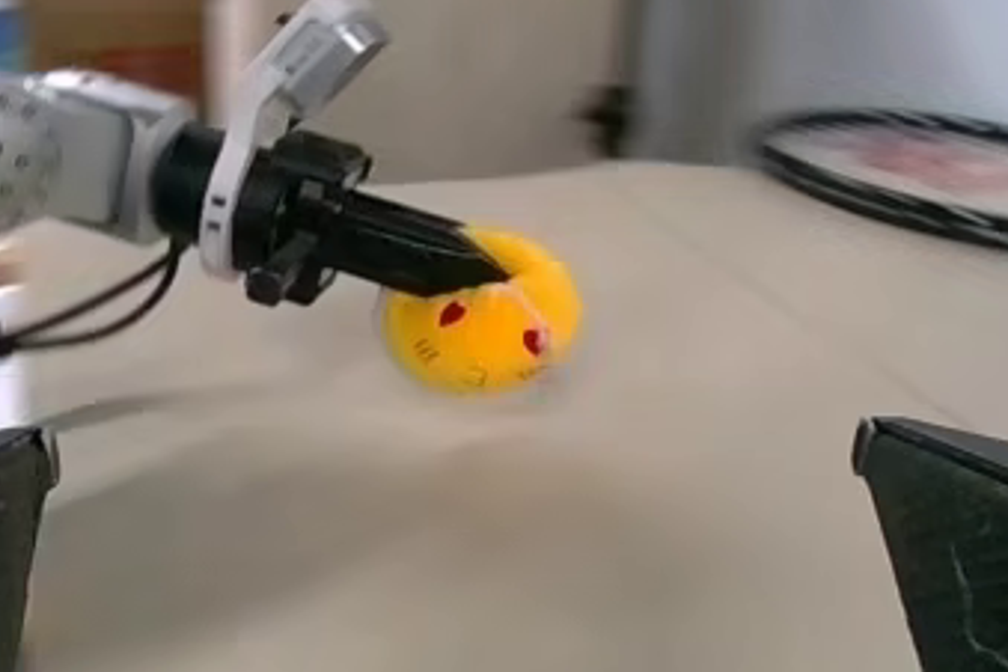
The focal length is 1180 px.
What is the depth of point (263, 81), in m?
0.425
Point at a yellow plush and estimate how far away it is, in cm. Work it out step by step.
Pixel: (471, 343)
Edges: (410, 374), (560, 262)
Size in the image = sqrt((560 - 410)^2 + (374 - 262)^2) = 187 px
Actual size ≈ 7.6 cm
Depth = focal length * actual size / size in the image = 1180 * 7.6 / 187 = 48.0 cm
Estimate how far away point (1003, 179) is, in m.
0.822
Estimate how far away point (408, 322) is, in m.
0.470
